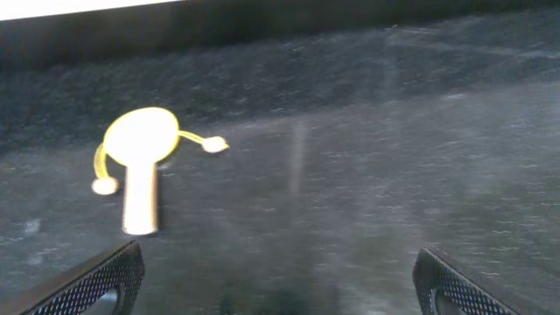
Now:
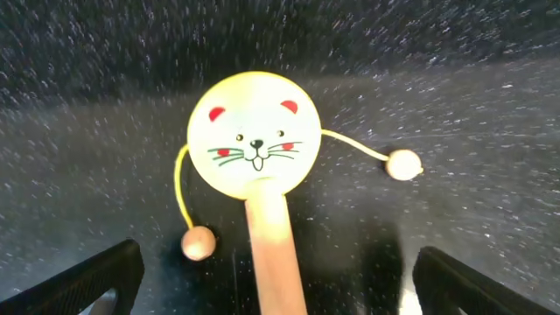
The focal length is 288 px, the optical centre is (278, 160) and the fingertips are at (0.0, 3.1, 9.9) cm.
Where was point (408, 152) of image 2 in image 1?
[218, 138]
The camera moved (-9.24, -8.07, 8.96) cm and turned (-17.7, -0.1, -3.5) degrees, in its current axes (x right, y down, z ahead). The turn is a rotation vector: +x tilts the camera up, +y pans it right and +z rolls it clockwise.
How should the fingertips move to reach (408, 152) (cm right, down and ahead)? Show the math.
In image 1: (218, 138)
Lens distortion: small
With the camera's turn undone = (218, 138) rotated by (17.7, 0.1, 3.5) degrees = (218, 39)
Shift in x = 218 − 408 = -190 px
Pixels from centre = 218 − 278 = -60 px
Depth = (focal length × move right − pixels from centre × move ahead) / shift = (288 × (-9.24) − (-60) × 8.96) / (-190) = (-2661.12 − (-537.6)) / (-190) = -2123.52 / (-190) = 11.2 cm
Right of the camera = (x − centre x) × depth / focal length = (408 − 278) × 11.2 / 288 = 5.1 cm
Down from the camera = (y − centre y) × depth / focal length = (152 − 160) × 11.2 / 288 = -0.3 cm
From the fingertips = (right, down, depth) − fingertips = (5.1, -0.3, 11.2) − (0.0, 3.1, 9.9) = (5.1, -3.4, 1.3) cm
Between the fingers? no
